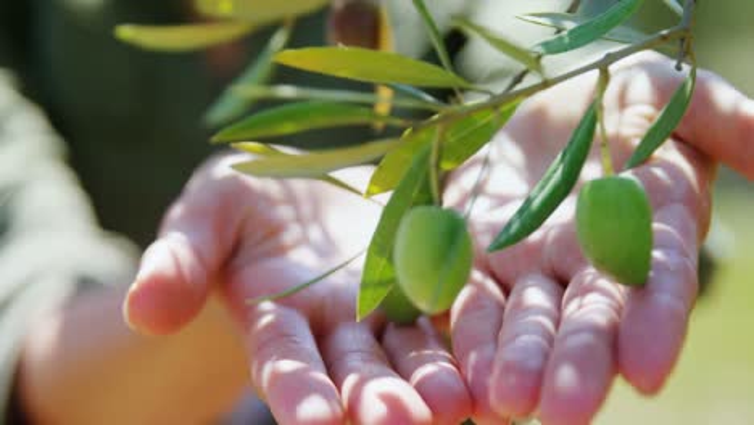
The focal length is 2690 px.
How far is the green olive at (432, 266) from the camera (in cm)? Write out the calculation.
Opposite edges: (432, 205), (432, 315)
True size ≈ 2.6 cm
Apparent size = 315 - 205 = 110 px
Depth = focal length × true size / apparent size = 2690 × 2.6 / 110 = 63.6 cm
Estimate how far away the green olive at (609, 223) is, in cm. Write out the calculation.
Opposite edges: (622, 173), (622, 284)
True size ≈ 2.7 cm
Apparent size = 284 - 173 = 111 px
Depth = focal length × true size / apparent size = 2690 × 2.7 / 111 = 65.4 cm
